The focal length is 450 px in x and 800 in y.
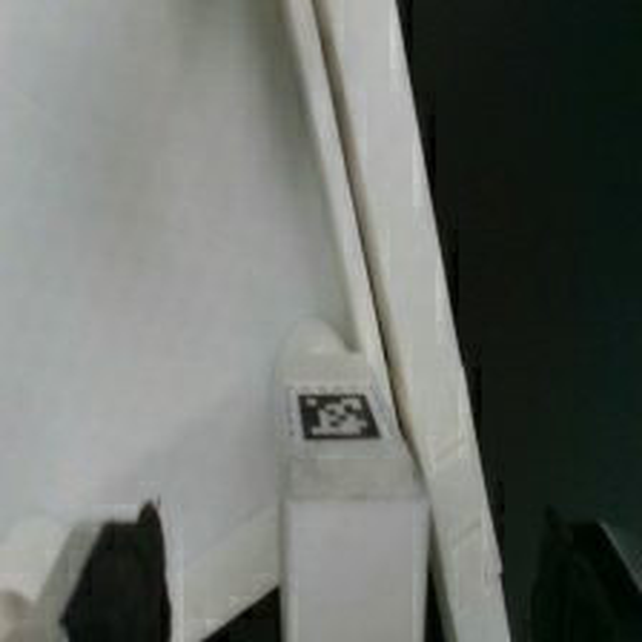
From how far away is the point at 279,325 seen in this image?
6.98 inches

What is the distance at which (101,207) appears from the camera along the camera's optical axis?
0.533 ft

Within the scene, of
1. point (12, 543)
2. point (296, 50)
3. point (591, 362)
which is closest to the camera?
point (296, 50)

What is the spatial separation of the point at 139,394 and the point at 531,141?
6.48 inches

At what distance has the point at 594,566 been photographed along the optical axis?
0.242 ft

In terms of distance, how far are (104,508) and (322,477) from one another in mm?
117

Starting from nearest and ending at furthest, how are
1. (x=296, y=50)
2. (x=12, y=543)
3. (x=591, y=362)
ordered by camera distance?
(x=296, y=50) < (x=12, y=543) < (x=591, y=362)

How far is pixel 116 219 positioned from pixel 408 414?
113 mm

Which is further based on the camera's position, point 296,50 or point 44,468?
point 44,468

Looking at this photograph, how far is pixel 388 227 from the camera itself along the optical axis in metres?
0.153

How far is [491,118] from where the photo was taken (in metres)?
0.180

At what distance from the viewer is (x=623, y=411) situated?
0.207 metres

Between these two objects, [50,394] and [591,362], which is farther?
[591,362]

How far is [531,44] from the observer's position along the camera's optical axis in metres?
0.178

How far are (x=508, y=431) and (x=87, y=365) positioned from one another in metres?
0.173

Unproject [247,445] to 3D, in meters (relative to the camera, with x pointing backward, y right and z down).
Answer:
(-0.182, -0.031, 0.029)

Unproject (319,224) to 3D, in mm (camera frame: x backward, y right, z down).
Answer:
(-174, -2, -20)

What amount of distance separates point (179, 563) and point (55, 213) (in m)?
0.088

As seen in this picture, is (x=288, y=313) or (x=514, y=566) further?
(x=514, y=566)

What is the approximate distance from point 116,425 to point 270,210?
0.075 meters

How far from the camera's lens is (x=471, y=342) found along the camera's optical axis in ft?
0.627

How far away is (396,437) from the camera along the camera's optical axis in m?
0.117

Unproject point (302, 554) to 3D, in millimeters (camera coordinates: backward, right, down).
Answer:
(-93, -5, 28)
